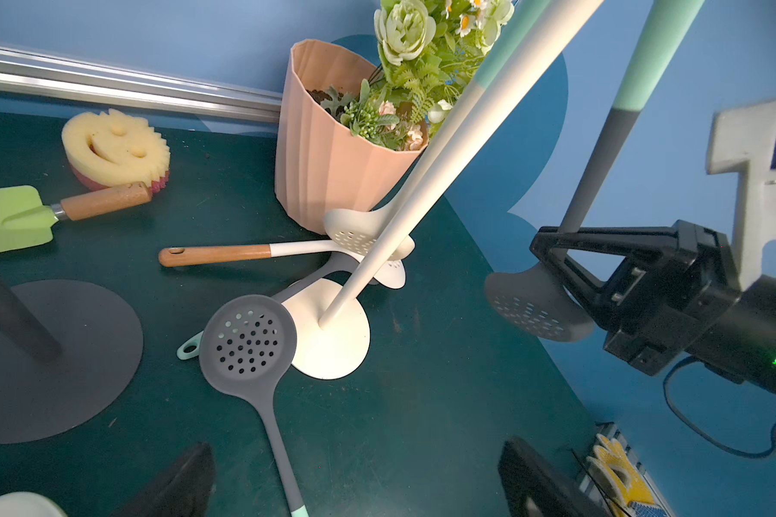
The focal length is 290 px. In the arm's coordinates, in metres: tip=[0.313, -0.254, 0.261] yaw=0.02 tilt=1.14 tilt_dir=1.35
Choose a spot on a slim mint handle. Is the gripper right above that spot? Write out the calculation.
Slim mint handle: at (651, 51)
Where the gripper would land: (239, 478)
Offset right in the picture ≈ 0.113 m
Offset up in the picture ≈ 0.163 m
Picture right, in the arm's axes = (cos(yaw), sin(yaw)) = (cos(0.02), sin(0.02)) = (1.000, 0.020)
Picture up, in the arm's axes = (-sin(yaw), cos(yaw)) = (-0.020, 1.000)
Move = offset right · picture right + offset up · picture up = 0.113 · (1.000, 0.020) + 0.163 · (-0.020, 1.000) = (0.110, 0.165) m
New position = tip + move = (0.313, -0.254) + (0.110, 0.165) = (0.423, -0.089) m
Length of the move = √(0.110² + 0.165²) = 0.198 m
Lined up (within 0.02 m)? 0.198 ≥ 0.02, so no
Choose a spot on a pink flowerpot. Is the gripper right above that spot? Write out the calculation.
Pink flowerpot: at (334, 171)
Where the gripper would land: (239, 478)
Offset right in the picture ≈ 0.027 m
Offset up in the picture ≈ 0.290 m
Picture right, in the arm's axes = (cos(yaw), sin(yaw)) = (cos(0.02), sin(0.02)) = (1.000, 0.020)
Picture up, in the arm's axes = (-sin(yaw), cos(yaw)) = (-0.020, 1.000)
Move = offset right · picture right + offset up · picture up = 0.027 · (1.000, 0.020) + 0.290 · (-0.020, 1.000) = (0.021, 0.291) m
New position = tip + move = (0.313, -0.254) + (0.021, 0.291) = (0.334, 0.037) m
Length of the move = √(0.021² + 0.291²) = 0.292 m
Lined up (within 0.02 m)? 0.292 ≥ 0.02, so no
